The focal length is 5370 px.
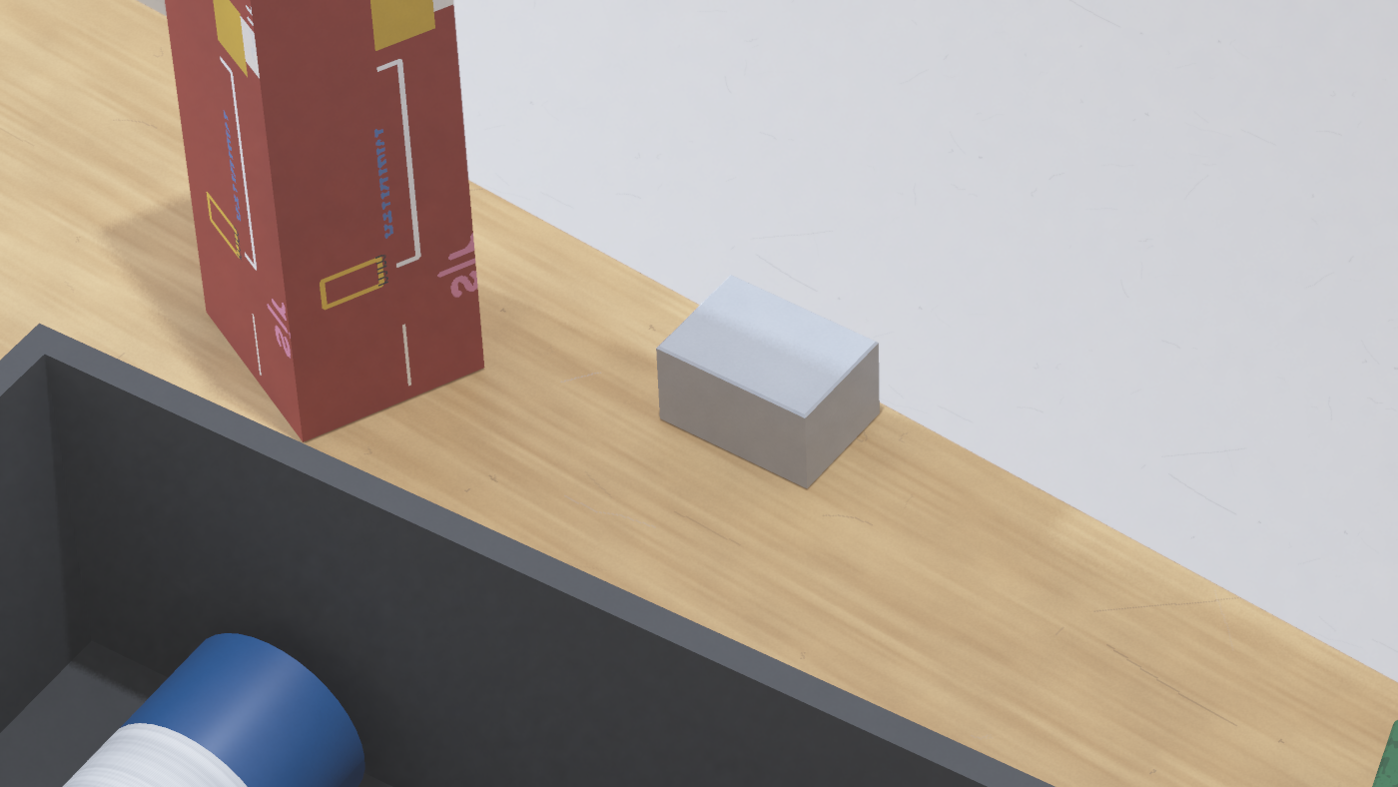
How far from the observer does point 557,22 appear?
124.56 inches

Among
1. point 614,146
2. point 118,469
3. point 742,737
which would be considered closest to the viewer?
point 742,737

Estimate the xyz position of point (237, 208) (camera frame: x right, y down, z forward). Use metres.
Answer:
(-0.138, -0.055, 1.608)

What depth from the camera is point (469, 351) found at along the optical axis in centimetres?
165.2

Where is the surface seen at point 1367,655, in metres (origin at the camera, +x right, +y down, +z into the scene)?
(0.346, 0.136, 2.780)

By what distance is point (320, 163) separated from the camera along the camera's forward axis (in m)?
1.570

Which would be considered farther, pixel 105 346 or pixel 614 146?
pixel 614 146

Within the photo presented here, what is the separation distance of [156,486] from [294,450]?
5.9 centimetres

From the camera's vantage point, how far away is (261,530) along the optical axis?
149.1cm

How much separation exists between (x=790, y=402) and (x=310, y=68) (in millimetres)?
178

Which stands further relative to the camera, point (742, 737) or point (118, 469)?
point (118, 469)

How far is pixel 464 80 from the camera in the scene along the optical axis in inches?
123.20

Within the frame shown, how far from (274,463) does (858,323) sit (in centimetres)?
152.0

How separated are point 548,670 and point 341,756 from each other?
0.076 meters

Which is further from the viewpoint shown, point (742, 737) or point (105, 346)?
point (105, 346)

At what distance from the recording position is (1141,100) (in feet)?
10.161

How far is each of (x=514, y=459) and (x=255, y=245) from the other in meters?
0.104

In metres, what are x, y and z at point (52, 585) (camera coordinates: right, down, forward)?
(-0.187, 0.055, 1.549)

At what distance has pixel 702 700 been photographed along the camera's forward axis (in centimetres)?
142.0

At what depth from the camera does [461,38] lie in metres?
3.156

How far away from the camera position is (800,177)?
305.9 centimetres

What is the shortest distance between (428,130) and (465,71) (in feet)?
5.102

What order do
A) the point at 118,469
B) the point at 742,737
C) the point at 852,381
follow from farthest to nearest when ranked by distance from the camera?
the point at 852,381 → the point at 118,469 → the point at 742,737
